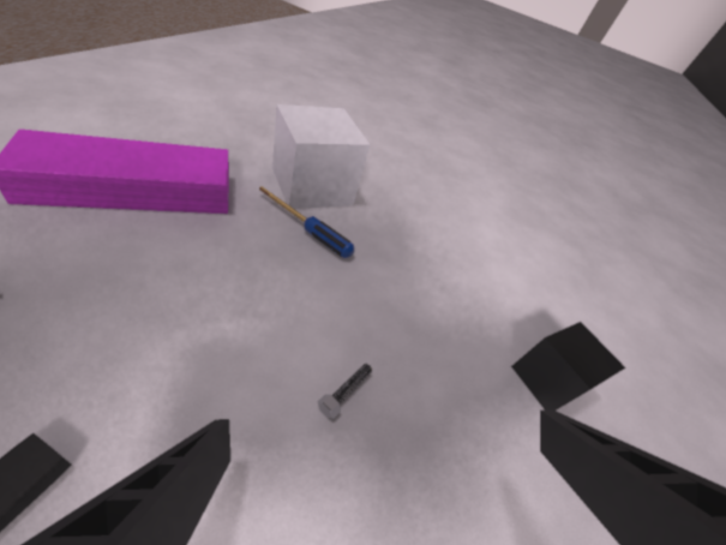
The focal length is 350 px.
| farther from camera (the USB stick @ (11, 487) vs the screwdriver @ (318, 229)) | screwdriver |
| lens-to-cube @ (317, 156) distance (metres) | 0.233 |
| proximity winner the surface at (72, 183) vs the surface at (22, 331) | surface at (22, 331) |
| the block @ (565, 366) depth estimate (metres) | 0.181 |
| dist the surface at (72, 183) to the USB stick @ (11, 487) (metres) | 0.157 |
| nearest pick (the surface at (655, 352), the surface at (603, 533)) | surface at (603, 533) |
